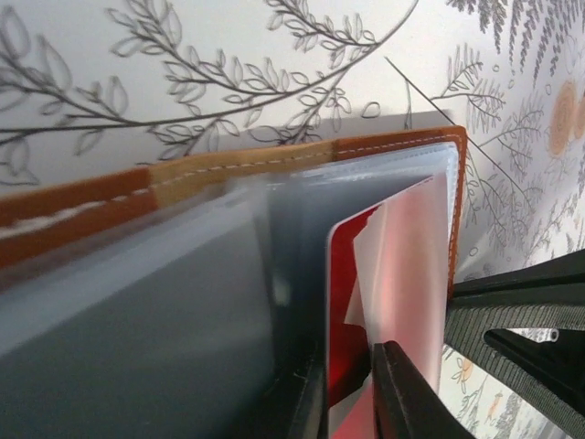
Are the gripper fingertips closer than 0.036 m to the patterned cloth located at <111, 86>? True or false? false
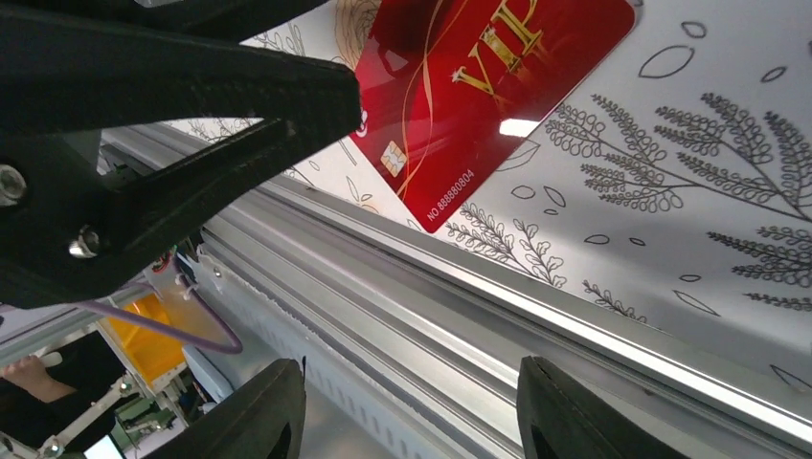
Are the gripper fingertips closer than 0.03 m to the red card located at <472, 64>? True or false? false
